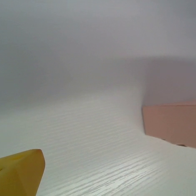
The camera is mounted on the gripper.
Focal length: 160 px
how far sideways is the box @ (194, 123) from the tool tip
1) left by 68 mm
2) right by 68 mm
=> 2
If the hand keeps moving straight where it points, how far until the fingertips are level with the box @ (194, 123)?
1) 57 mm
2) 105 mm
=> 1
